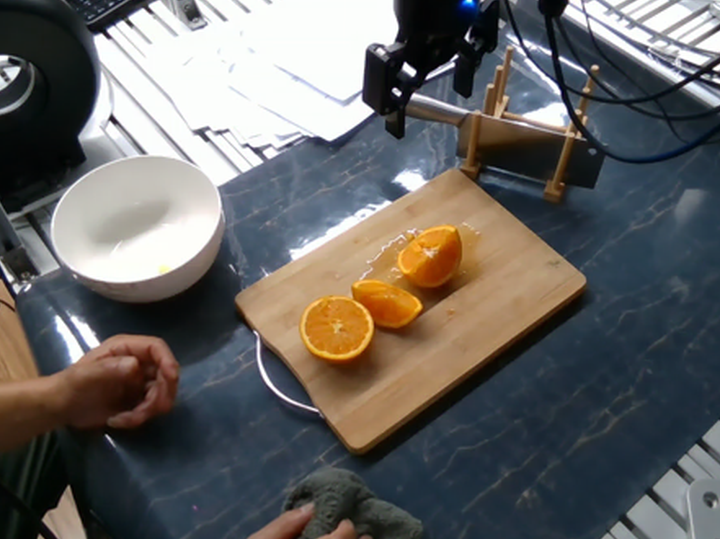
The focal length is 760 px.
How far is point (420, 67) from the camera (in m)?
0.672
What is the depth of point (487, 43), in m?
0.726
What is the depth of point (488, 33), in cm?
71.5
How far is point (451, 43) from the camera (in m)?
0.687
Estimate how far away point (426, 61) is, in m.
0.669
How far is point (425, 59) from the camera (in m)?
0.669
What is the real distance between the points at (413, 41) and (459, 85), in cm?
12.2
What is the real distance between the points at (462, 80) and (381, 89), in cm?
12.6
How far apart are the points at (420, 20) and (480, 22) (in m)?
0.099
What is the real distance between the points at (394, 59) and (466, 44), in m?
0.086
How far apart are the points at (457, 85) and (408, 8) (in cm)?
14.8
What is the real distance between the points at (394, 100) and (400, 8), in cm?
8.2
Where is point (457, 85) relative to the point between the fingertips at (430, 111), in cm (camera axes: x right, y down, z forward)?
2.9, -3.0, 1.5
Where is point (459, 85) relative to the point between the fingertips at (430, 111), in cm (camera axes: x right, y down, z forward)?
3.0, -2.9, 1.3
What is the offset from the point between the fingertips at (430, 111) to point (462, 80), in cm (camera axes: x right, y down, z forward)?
3.3, -3.2, 0.5
